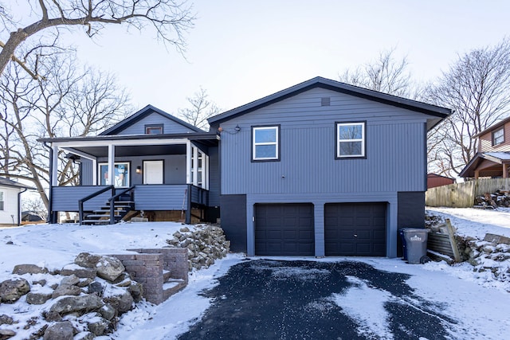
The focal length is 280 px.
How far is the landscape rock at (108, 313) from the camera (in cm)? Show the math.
Edge pixels: (102, 306), (114, 318)
True size ≈ 20.2 cm
Size in the image = √((114 − 102)² + (318 − 306)²) = 17 px
Distance from the camera = focal length × true size ÷ size in the image = 280 × 20.2 ÷ 17 = 332.7 cm
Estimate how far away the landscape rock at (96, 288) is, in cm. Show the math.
Edge pixels: (87, 286), (103, 290)
True size ≈ 20.8 cm
Size in the image = √((103 − 87)² + (290 − 286)²) = 16 px
Distance from the camera = focal length × true size ÷ size in the image = 280 × 20.8 ÷ 16 = 364.0 cm
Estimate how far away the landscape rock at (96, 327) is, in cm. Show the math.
Edge pixels: (87, 326), (109, 326)
True size ≈ 24.3 cm
Size in the image = 109 − 87 = 22 px
Distance from the camera = focal length × true size ÷ size in the image = 280 × 24.3 ÷ 22 = 309.3 cm
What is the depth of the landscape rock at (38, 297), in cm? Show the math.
Edge pixels: (26, 297), (51, 298)
True size ≈ 27.4 cm
Size in the image = √((51 − 26)² + (298 − 297)²) = 25 px
Distance from the camera = focal length × true size ÷ size in the image = 280 × 27.4 ÷ 25 = 306.9 cm
